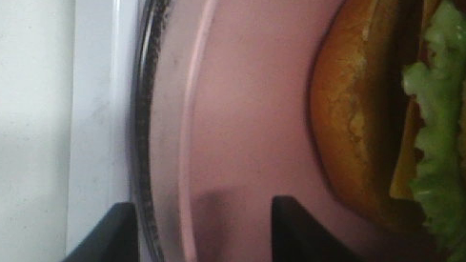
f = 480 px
[request] Would the centre of the photo get closer to the burger at <372, 116> if the burger at <372, 116> were nudged slightly leftward?
A. no B. yes
[reply] B
[request] To keep the burger at <372, 116> in view, which half of the photo should you cover, the right or left?
A. left B. right
[reply] A
